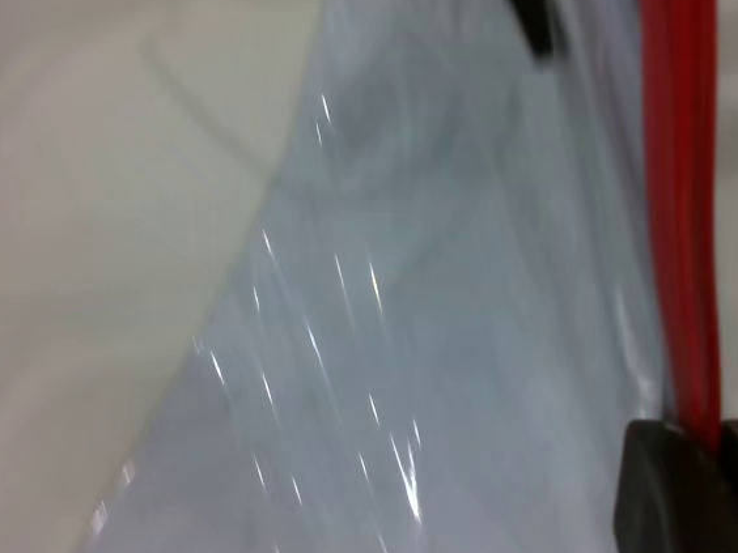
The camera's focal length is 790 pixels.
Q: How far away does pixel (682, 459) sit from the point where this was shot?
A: The camera is 11.1 cm from pixel (682, 459).
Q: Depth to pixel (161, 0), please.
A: 32.4 cm from the camera.
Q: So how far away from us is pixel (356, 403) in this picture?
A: 25.6 cm.
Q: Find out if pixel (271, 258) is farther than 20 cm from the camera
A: yes
